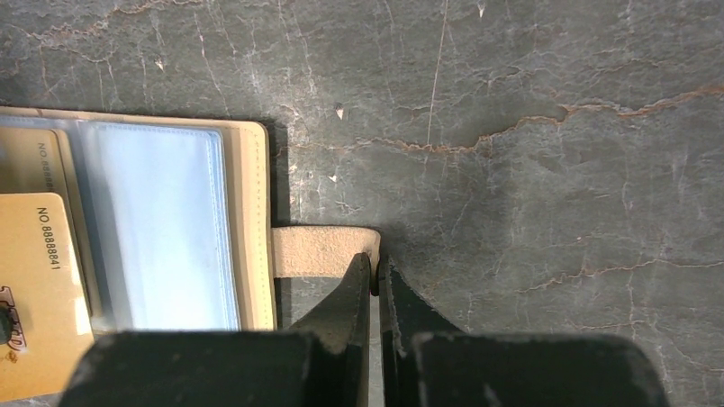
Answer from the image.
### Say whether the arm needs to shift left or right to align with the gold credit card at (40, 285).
Left.

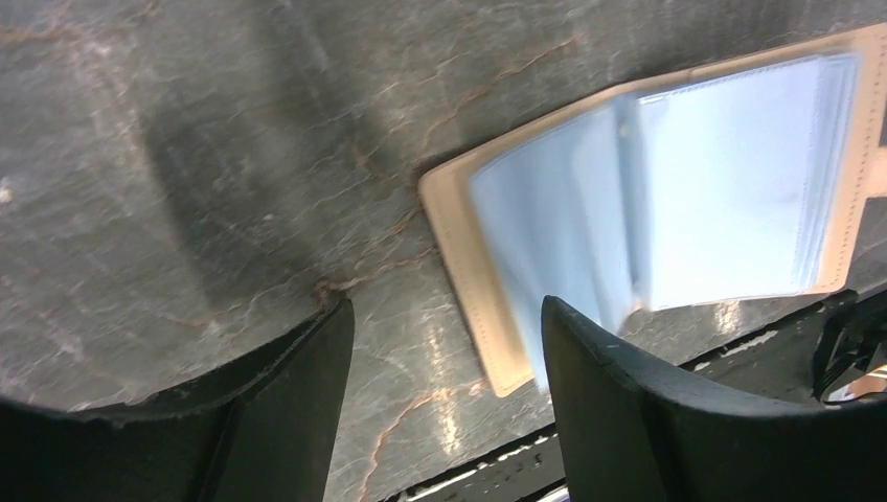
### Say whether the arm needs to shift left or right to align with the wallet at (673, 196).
Right.

